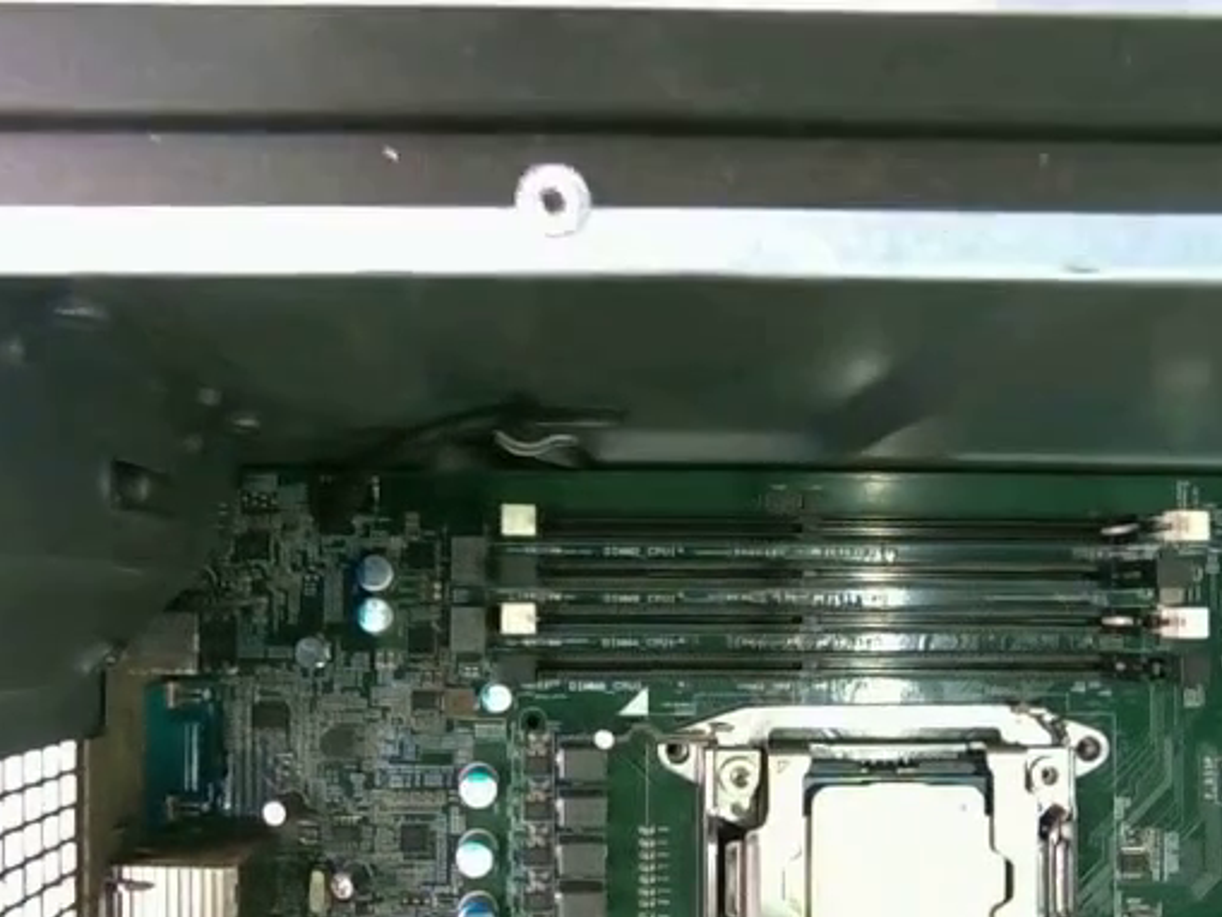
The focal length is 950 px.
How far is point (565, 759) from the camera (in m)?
0.205
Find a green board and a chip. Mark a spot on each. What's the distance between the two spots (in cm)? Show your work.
Green board: pixel (368, 790), depth: about 21.1 cm
Chip: pixel (903, 879), depth: about 20.5 cm
Gap across the image: about 11.8 cm
Depth gap = 21.1 - 20.5 = 0.6 cm
Distance = sqrt(gap across the image^2 + depth gap^2) = sqrt(11.8^2 + 0.6^2) = 11.8 cm
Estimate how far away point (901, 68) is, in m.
0.065
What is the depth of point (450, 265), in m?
0.066
